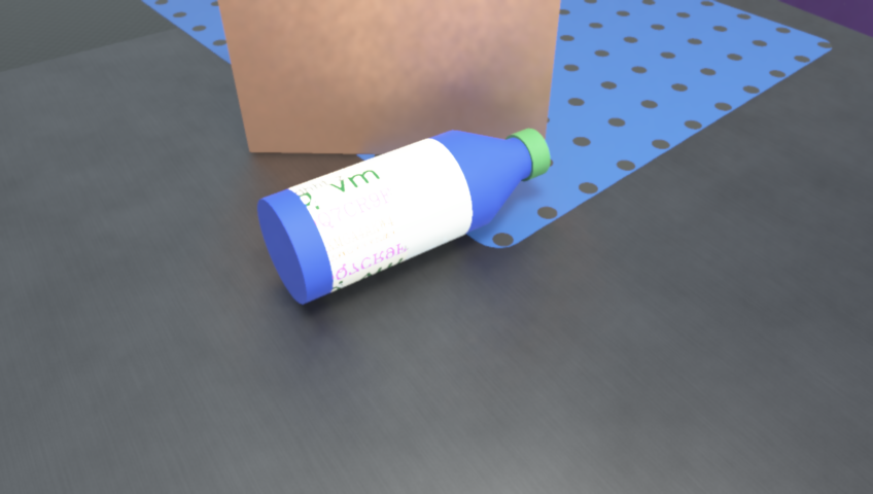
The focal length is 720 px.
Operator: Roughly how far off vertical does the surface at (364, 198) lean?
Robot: 62 degrees
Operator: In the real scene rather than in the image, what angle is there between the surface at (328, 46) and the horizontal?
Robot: 90 degrees
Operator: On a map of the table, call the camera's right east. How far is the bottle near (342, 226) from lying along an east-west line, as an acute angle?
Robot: 33 degrees
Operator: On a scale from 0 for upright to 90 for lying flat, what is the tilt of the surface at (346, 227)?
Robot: 40 degrees
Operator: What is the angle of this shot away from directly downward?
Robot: 49 degrees
